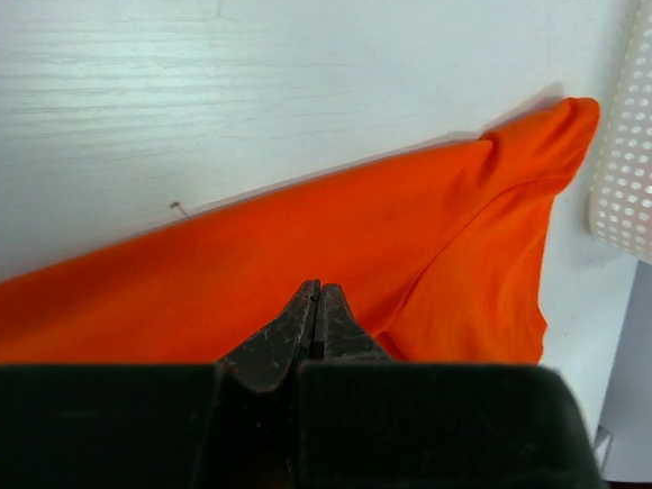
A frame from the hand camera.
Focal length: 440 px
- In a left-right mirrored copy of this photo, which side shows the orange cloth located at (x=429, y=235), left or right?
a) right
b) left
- b) left
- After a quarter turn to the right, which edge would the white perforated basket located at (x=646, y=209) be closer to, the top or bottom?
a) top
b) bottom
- b) bottom
